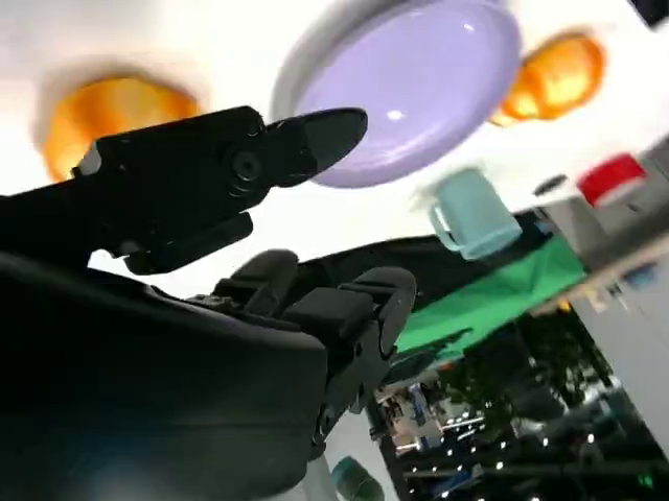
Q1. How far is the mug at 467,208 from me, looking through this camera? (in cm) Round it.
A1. 51

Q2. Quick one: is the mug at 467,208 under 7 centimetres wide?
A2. No

